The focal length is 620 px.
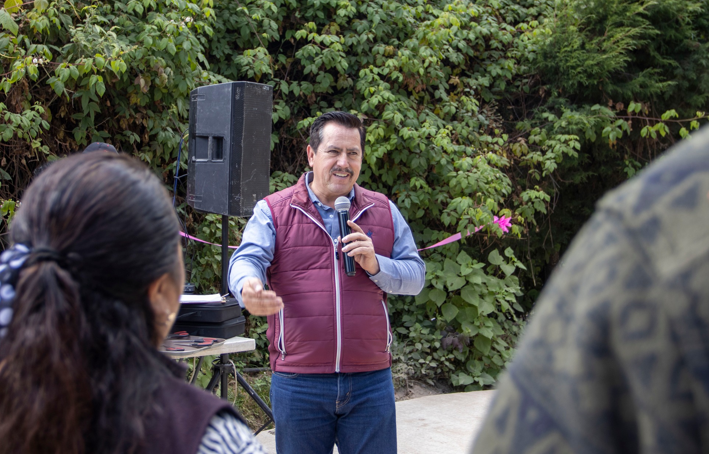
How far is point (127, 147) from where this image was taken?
197 inches

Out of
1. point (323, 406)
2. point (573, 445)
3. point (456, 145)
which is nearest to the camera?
point (573, 445)

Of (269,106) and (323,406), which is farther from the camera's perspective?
(269,106)

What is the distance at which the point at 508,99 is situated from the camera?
6947 mm

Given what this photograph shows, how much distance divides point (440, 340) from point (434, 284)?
1.80 ft

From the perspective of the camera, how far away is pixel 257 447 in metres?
0.96

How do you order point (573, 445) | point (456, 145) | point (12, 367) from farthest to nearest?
point (456, 145) → point (12, 367) → point (573, 445)

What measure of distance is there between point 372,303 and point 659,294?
7.17 feet

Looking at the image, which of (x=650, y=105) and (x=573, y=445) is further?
(x=650, y=105)

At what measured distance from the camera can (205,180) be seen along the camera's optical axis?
3741 millimetres

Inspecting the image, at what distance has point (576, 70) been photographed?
6488 millimetres

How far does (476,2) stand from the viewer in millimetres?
6894

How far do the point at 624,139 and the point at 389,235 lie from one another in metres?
5.14

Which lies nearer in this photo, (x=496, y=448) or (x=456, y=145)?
(x=496, y=448)

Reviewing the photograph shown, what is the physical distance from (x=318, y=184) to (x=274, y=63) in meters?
3.82

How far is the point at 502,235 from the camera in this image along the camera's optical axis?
600cm

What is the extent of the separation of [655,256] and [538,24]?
708 cm

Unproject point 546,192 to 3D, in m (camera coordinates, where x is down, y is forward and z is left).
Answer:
(-0.38, 6.76, -2.10)

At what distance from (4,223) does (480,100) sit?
4.80m

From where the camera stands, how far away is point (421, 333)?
5836mm

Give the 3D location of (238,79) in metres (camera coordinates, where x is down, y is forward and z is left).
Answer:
(-1.38, 5.80, 1.08)

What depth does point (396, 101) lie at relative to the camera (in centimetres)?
589

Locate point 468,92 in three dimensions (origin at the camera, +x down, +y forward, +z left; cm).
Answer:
(-145, 668, -123)
